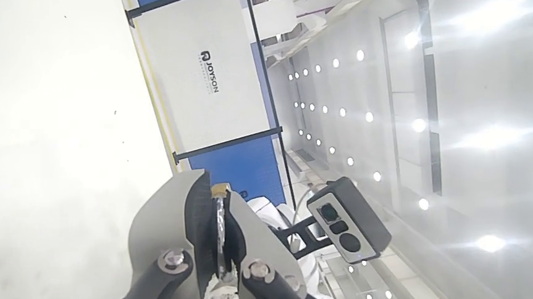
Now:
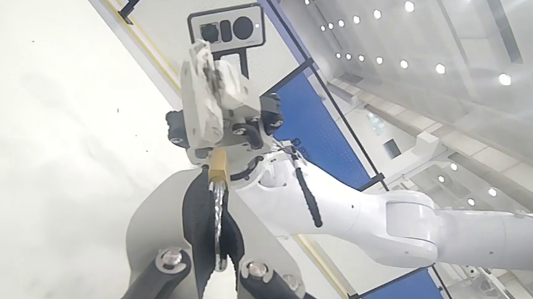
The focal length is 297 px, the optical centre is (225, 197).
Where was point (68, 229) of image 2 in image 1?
[39, 218]
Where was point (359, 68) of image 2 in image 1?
[314, 150]
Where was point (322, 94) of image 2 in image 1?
[280, 159]
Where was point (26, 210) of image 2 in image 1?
[8, 185]
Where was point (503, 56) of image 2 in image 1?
[428, 185]
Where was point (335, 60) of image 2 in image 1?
[296, 135]
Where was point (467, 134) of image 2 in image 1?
hidden
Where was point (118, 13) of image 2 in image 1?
[126, 12]
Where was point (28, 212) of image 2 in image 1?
[9, 188]
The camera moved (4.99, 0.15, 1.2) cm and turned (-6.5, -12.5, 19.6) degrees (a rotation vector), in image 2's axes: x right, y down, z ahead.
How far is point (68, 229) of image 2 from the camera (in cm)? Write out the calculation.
Match in image 1: (39, 218)
Lens distortion: small
With the camera's turn undone = (39, 218) rotated by (6.5, 12.5, -19.6) degrees = (130, 229)
Shift in x = 130 - 68 = 62 px
Pixels from centre = 130 - 225 = -95 px
Depth = (focal length × move right - pixels from centre × move ahead) / shift = (297 × 4.99 - (-95) × 1.2) / 62 = (1482.03 - (-114)) / 62 = 1596.03 / 62 = 25.7 cm
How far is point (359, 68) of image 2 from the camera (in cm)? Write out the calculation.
Match in image 1: (314, 150)
Lens distortion: small
With the camera's turn undone = (314, 150) rotated by (6.5, 12.5, -19.6) degrees = (363, 66)
Shift in x = 363 - 359 = 4 px, too small to triangulate
Depth ≈ 706.4 cm
